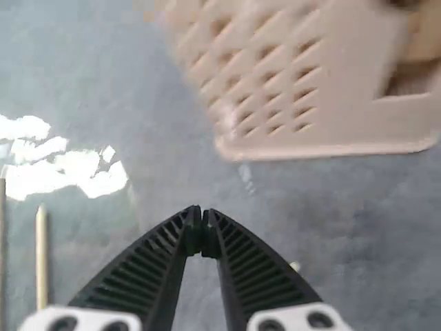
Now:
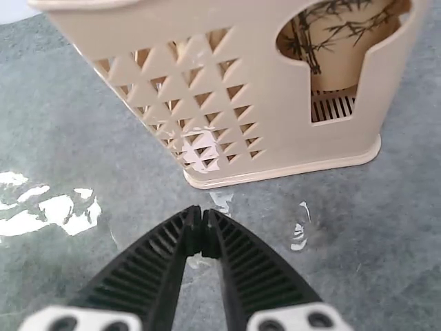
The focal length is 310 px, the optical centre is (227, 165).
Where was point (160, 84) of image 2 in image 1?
[222, 28]
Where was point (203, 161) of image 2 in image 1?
[243, 130]
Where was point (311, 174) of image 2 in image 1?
[355, 157]
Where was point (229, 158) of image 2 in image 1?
[271, 129]
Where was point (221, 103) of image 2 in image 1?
[284, 61]
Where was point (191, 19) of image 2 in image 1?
out of view
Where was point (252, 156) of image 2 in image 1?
[297, 129]
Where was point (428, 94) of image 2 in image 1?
out of view
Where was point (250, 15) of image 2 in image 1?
out of view
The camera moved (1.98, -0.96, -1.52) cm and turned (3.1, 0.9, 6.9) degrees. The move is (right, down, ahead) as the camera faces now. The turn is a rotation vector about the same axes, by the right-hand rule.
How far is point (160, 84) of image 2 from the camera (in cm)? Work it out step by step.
Match in image 1: (222, 28)
Lens distortion: small
Without the rotation = (222, 28) rotated by (-3.1, -0.9, -6.9) degrees = (202, 49)
Parallax in x = 202 - 160 = 42 px
Pixels from centre = 202 - 227 = -25 px
Depth = (focal length * move right - pixels from centre * move ahead) / parallax = (310 * 1.98 - (-25) * (-1.52)) / 42 = (613.8 - 38) / 42 = 575.8 / 42 = 13.7 cm
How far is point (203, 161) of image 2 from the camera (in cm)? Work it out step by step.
Match in image 1: (243, 130)
Lens distortion: small
Without the rotation = (243, 130) rotated by (-3.1, -0.9, -6.9) degrees = (235, 146)
Parallax in x = 235 - 203 = 32 px
Pixels from centre = 235 - 227 = 8 px
Depth = (focal length * move right - pixels from centre * move ahead) / parallax = (310 * 1.98 - 8 * (-1.52)) / 32 = (613.8 - (-12.16)) / 32 = 625.96 / 32 = 19.6 cm
